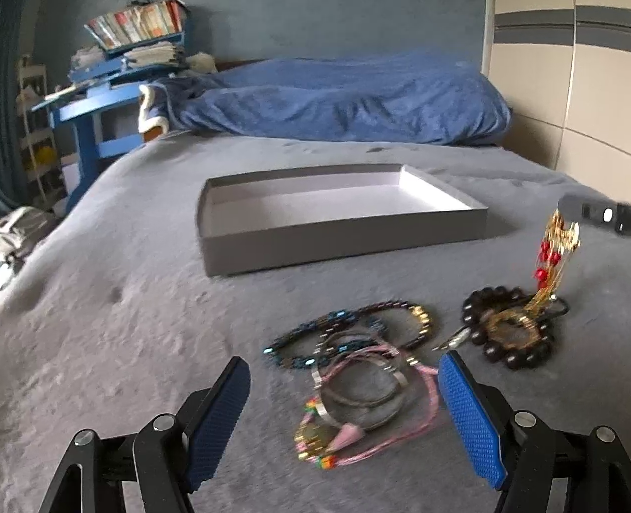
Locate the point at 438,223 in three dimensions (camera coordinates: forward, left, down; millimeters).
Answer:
(280, -119, -33)

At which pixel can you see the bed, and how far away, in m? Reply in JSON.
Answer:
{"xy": [121, 350], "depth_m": 0.171}

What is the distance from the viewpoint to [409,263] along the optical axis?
262 millimetres

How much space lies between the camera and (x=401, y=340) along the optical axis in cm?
18.4

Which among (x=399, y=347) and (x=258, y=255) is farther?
(x=258, y=255)

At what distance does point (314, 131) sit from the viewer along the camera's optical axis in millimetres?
990

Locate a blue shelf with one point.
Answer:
[86,149]

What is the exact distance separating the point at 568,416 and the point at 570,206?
0.432 feet

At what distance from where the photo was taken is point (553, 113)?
1.161 m

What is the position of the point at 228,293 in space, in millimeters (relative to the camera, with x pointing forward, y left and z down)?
(229, 68, 28)

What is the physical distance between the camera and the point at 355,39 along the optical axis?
59.13 inches

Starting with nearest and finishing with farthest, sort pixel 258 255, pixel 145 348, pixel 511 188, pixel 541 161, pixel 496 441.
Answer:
pixel 496 441, pixel 145 348, pixel 258 255, pixel 511 188, pixel 541 161

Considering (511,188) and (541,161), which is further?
(541,161)

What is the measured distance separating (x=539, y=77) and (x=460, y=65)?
691 mm

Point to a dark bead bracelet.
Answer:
(510, 330)

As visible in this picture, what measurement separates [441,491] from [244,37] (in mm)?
1975

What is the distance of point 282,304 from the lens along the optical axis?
0.714 feet

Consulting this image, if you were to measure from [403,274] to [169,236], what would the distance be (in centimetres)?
24.8

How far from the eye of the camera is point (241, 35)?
1.410 metres

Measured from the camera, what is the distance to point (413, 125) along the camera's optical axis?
0.994 m
